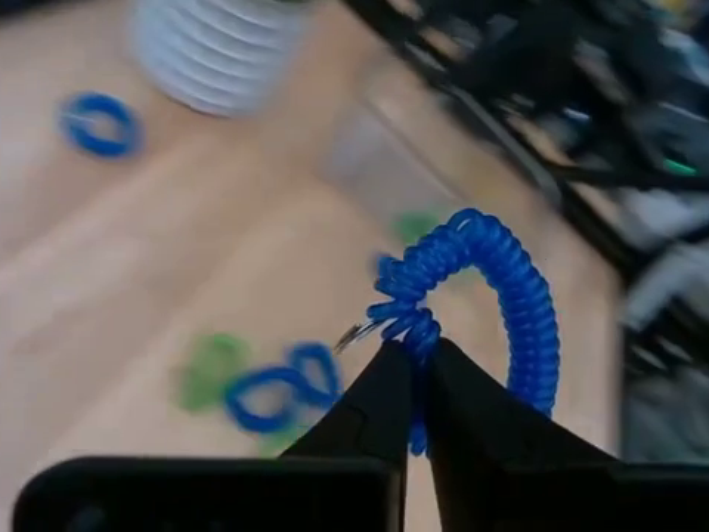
Between the surface at [344, 246] and the blue spring keychain located at [483, 319], the one more in the foreground is the surface at [344, 246].
Between the surface at [708, 377] and the surface at [380, 427], the one more in the foreground is the surface at [380, 427].
Between the surface at [390, 22] and the surface at [179, 415], the one more in the foreground is the surface at [179, 415].
Between the surface at [211, 282] and the surface at [616, 232], the one more in the foreground is the surface at [211, 282].
